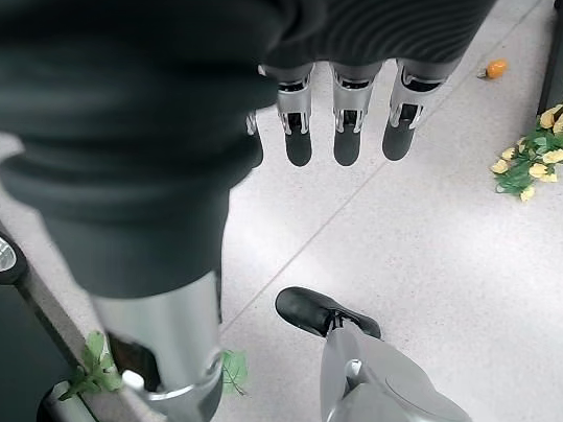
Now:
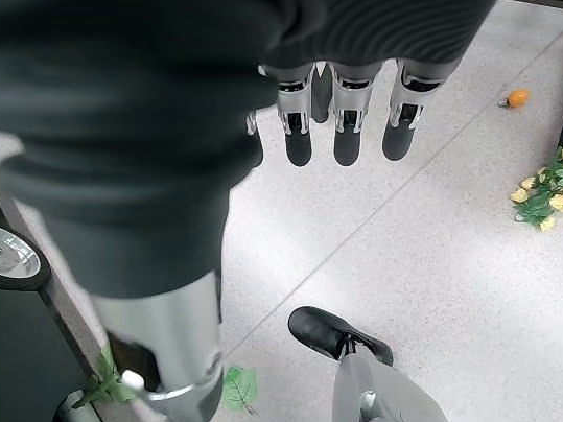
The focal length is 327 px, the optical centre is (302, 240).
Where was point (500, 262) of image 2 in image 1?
[483, 234]
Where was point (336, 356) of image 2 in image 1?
[324, 333]
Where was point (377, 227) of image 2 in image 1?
[361, 204]
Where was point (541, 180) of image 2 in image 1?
[521, 150]
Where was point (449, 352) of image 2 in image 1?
[435, 324]
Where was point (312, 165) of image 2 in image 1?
hidden
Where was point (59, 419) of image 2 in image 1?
[45, 411]
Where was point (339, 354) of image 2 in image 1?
[327, 331]
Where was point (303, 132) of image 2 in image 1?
on the gripper
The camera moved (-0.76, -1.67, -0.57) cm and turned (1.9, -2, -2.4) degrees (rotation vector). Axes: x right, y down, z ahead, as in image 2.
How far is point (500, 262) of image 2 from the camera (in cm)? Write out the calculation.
In image 1: (483, 234)
Lens distortion: small
Corrected for the turn = (483, 234) rotated by (-1.9, 2, 2.4) degrees = (498, 253)
Disparity in y = 253 - 262 = -9 px, too small to triangulate
Estimated depth ~ 56.7 cm
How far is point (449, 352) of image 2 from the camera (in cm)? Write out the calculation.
In image 1: (435, 324)
Lens distortion: small
Corrected for the turn = (435, 324) rotated by (-1.9, 2, 2.4) degrees = (446, 343)
Disparity in y = 343 - 352 = -9 px, too small to triangulate
Estimated depth ~ 55.2 cm
